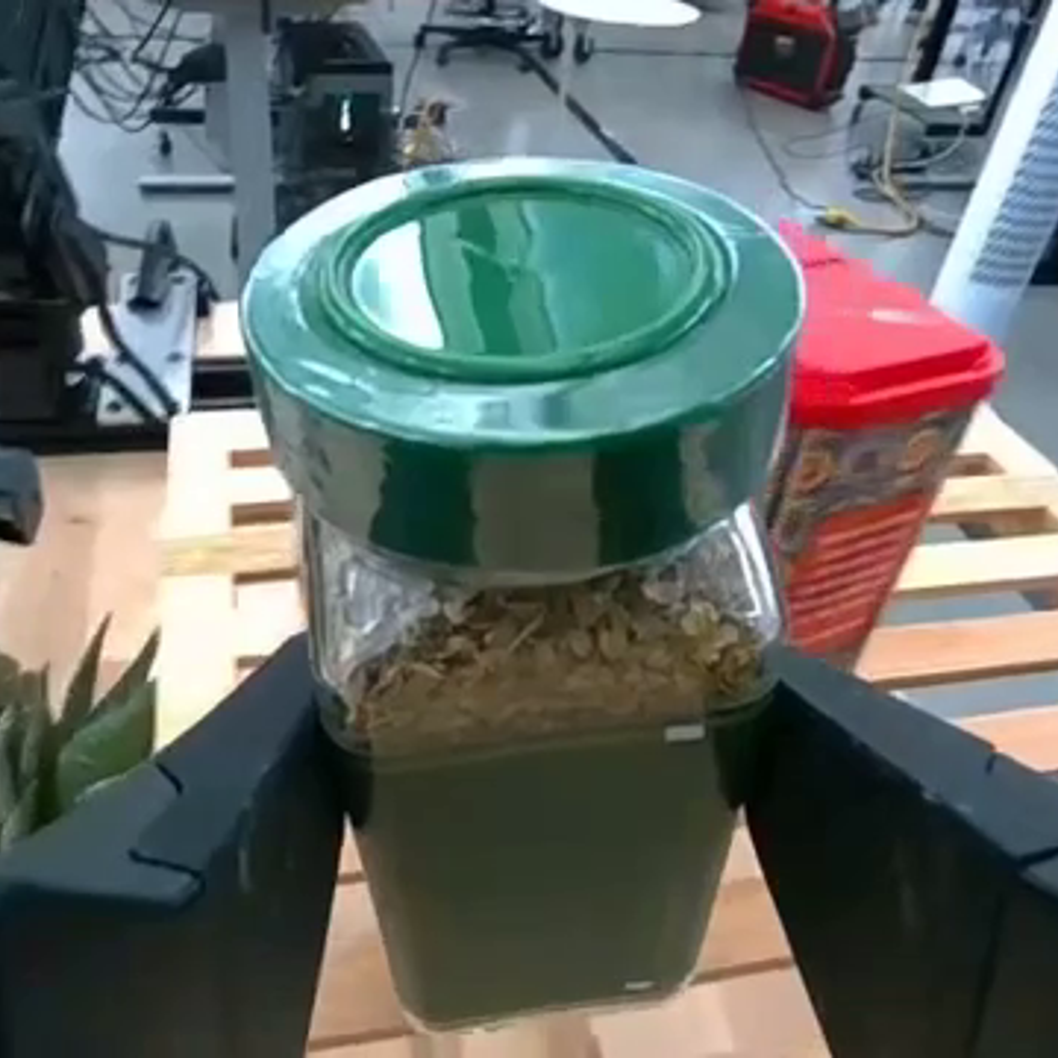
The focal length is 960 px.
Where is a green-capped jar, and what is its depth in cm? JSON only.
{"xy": [524, 312], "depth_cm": 7.1}
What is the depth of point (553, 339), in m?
0.069
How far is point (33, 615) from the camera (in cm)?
43.3
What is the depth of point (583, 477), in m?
0.062
